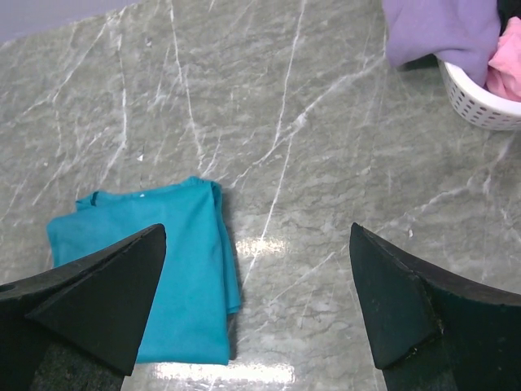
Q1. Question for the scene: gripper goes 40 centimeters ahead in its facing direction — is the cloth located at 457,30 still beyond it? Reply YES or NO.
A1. NO

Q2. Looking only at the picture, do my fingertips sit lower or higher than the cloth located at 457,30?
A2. The fingertips are lower in the picture.

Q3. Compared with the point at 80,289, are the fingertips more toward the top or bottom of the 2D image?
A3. The fingertips are closer to the top edge than the point at 80,289.

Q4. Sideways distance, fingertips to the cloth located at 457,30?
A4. For the cloth located at 457,30: 17.1 centimeters right.

